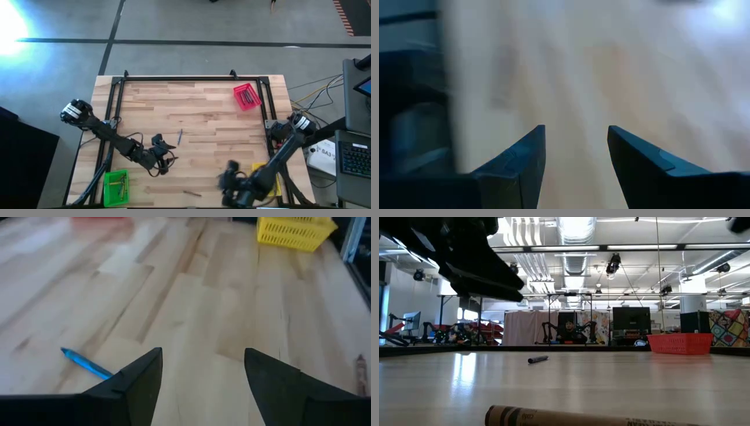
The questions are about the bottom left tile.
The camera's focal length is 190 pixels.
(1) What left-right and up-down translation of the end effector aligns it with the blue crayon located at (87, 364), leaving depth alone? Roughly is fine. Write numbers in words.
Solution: left by one hundred sixteen millimetres and down by fifty-three millimetres
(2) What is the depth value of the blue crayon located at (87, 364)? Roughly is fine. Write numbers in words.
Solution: one hundred ninety-seven millimetres
